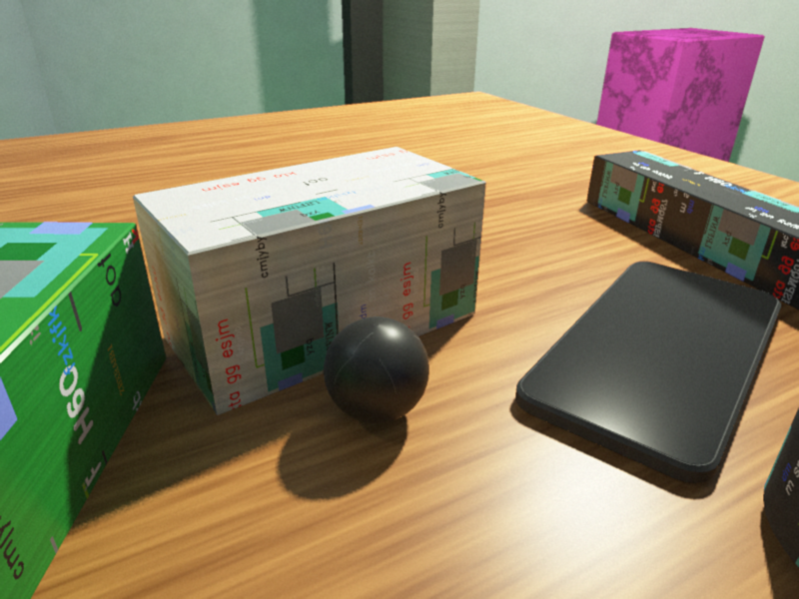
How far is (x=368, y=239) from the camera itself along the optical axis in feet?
0.776

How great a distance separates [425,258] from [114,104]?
9.830 ft

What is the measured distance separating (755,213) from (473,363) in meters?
0.192

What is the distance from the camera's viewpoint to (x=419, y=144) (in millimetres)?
581

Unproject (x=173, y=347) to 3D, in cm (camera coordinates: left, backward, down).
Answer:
(10.1, -26.4, 2.2)

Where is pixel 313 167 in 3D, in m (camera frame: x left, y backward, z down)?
(0.041, -0.278, -0.062)

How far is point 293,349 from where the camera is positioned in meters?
0.237

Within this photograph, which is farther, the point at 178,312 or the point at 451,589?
the point at 178,312

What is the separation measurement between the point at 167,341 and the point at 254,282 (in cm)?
8.5

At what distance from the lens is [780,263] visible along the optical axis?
0.308 m

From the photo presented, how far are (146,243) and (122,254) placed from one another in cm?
3.0

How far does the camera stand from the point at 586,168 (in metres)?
0.516

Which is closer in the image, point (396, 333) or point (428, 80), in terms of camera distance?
point (396, 333)

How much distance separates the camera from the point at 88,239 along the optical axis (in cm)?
21.4

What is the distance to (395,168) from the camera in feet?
0.910

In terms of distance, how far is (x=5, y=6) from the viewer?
260.8 centimetres

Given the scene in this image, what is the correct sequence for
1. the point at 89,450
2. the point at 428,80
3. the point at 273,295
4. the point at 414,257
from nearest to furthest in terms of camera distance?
the point at 89,450 < the point at 273,295 < the point at 414,257 < the point at 428,80
